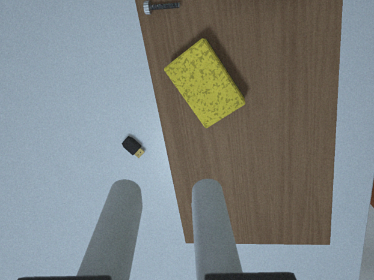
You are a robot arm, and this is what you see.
Would the plug at pixel (133, 147) be more than 78 centimetres from the camera in this shot?
Answer: No
Distance, the point at (152, 38) to the point at (144, 276)?
Answer: About 41.7 centimetres
Tell me how much more distant the point at (0, 35) is than the sponge at pixel (205, 83).
Answer: About 5.5 centimetres
What's the distance from my viewpoint to the bolt at pixel (158, 7)?
Answer: About 27.7 centimetres
Need the farther of the point at (103, 96) and the point at (144, 276) from the camera.
Answer: The point at (144, 276)
Compared with the point at (54, 195), is the point at (137, 130) closer to the camera?
Answer: Yes
Answer this for the image: the point at (152, 38) closer to the camera than the point at (186, 169)?
Answer: Yes
